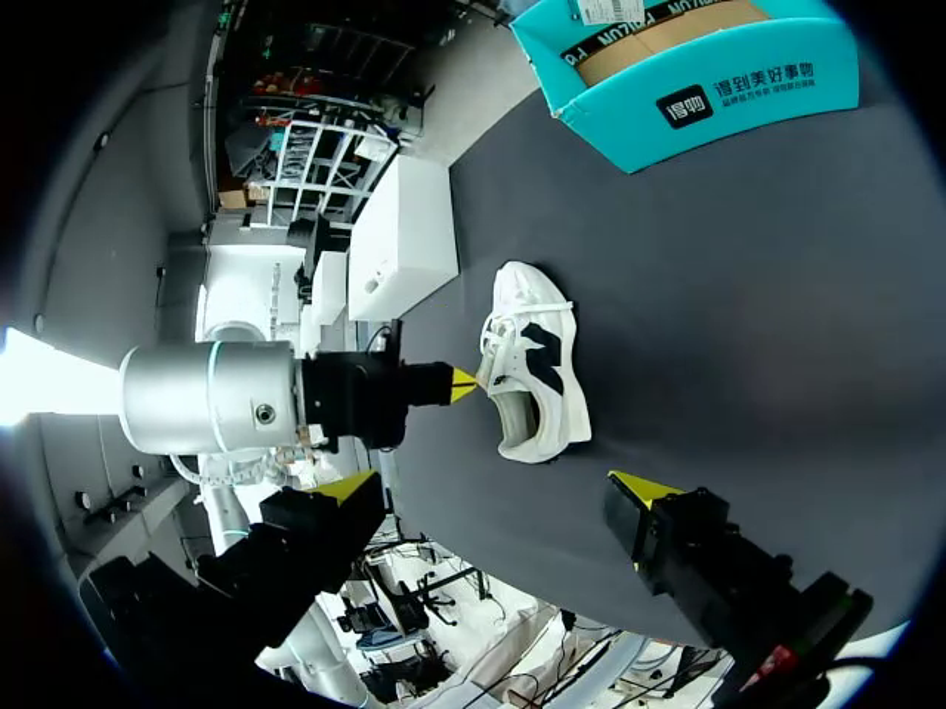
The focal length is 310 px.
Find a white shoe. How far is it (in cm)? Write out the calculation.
Location: (526, 340)
Endpoints: (479, 368), (571, 355)
Span in the image = sqrt((571 - 479)**2 + (368 - 355)**2) = 93 px
True span ~ 12.6 cm
Distance = focal length * true span / span in the image = 310 * 12.6 / 93 = 42.0 cm
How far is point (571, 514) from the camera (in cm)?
42.7
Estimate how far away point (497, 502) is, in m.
0.565
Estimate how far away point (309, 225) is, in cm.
361.4
